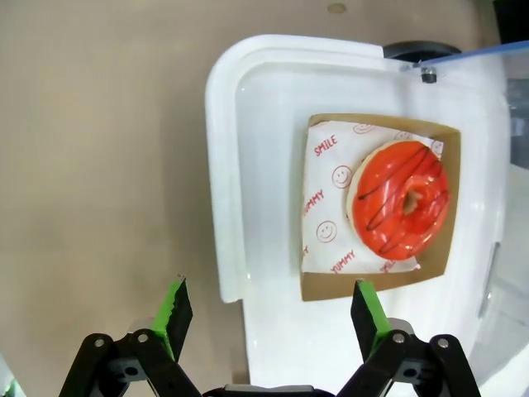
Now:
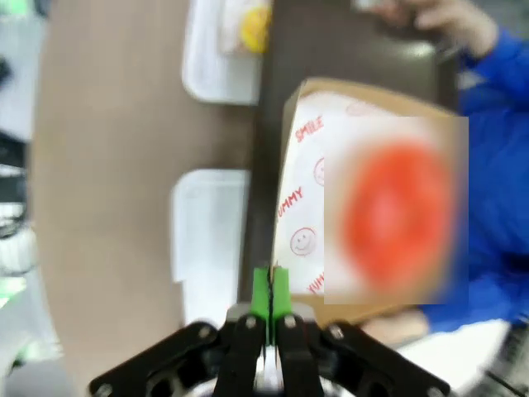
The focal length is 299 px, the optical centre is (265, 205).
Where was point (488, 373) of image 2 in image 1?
out of view
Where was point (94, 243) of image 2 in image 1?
[46, 228]
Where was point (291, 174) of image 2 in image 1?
moved
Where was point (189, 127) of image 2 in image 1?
out of view
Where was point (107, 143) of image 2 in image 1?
[67, 18]
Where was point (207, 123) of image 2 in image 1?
out of view
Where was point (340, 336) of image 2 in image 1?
on the gripper
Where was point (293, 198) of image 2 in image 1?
moved
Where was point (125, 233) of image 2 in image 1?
[102, 201]
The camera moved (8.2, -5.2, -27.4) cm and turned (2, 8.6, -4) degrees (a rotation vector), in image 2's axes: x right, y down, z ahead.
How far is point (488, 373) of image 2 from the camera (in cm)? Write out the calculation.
Same point in image 1: out of view, so can't triangulate
Depth by eye ≈ 130.4 cm
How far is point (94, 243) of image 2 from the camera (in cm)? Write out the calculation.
Same point in image 1: (46, 228)
Lens distortion: too large to triangulate
Depth by eye ≈ 43.5 cm
